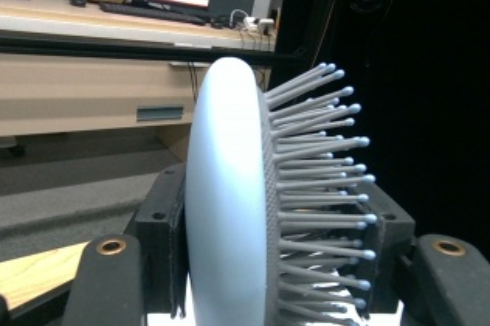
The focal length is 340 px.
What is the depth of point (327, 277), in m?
0.079
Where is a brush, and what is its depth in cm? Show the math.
Position in the image: (290, 309)
Edge pixels: (186, 207), (355, 207)
Span in pixels = 355 - 186 = 169 px
Real span ~ 4.3 cm
Distance = focal length * real span / span in pixels = 340 * 4.3 / 169 = 8.7 cm
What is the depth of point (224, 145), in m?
0.073
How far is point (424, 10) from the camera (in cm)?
108.5
